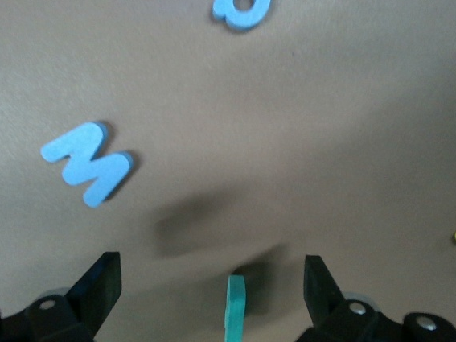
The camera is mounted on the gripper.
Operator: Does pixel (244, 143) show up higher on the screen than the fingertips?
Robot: yes
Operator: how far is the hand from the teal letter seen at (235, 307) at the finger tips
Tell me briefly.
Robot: approx 2.2 centimeters
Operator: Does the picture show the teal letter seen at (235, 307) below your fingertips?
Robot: yes
